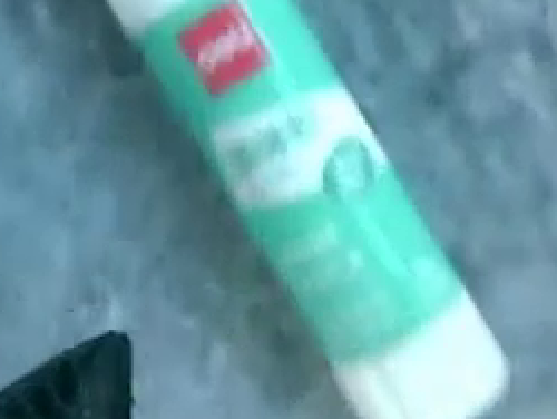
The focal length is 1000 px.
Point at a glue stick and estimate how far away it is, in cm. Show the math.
Location: (270, 123)
Opposite edges: (216, 168), (346, 91)
Size in pixels = sqrt((346 - 216)^2 + (168 - 91)^2) = 151 px
Real size ≈ 2.0 cm
Distance = focal length * real size / size in pixels = 1000 * 2.0 / 151 = 13.2 cm
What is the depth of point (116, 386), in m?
0.117
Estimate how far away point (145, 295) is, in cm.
14.1
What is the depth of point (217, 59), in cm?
12.7
